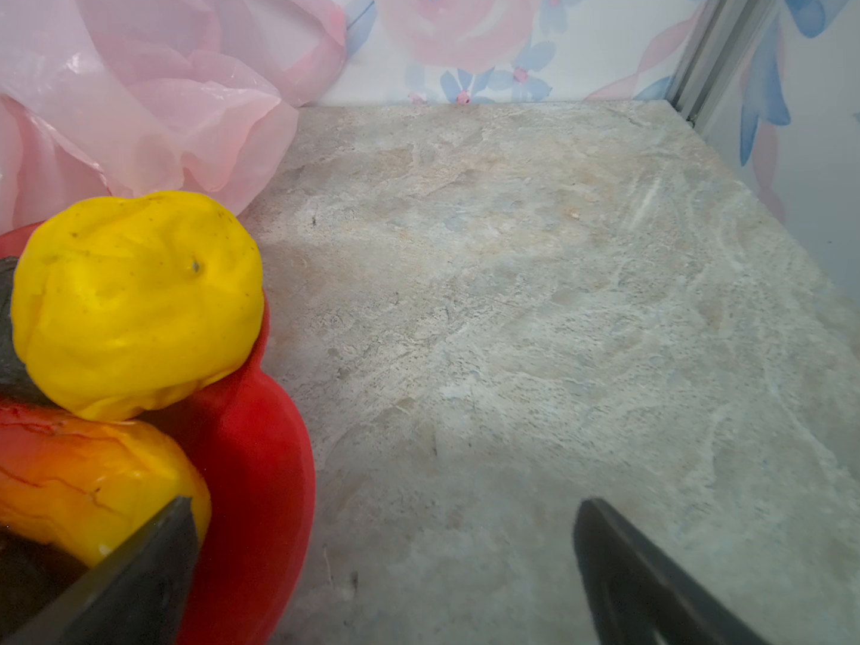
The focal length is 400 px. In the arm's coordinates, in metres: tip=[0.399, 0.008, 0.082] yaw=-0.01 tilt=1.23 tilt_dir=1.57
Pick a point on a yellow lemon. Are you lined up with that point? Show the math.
Yellow lemon: pixel (135, 300)
Spot straight below the gripper: (386, 585)
Gap right in the picture ≈ -0.066 m
Gap up in the picture ≈ 0.046 m
Picture right, in the arm's axes = (cos(yaw), sin(yaw)) = (cos(-0.01), sin(-0.01)) = (1.000, -0.010)
Picture up, in the arm's axes = (-sin(yaw), cos(yaw)) = (0.010, 1.000)
Move = gap right · picture right + gap up · picture up = -0.066 · (1.000, -0.010) + 0.046 · (0.010, 1.000) = (-0.066, 0.047) m
New position = tip + move = (0.399, 0.008) + (-0.066, 0.047) = (0.333, 0.055) m
Distance to move = √((-0.066)² + 0.047²) = 0.081 m
Lined up (within 0.02 m)? 0.081 ≥ 0.02, so no
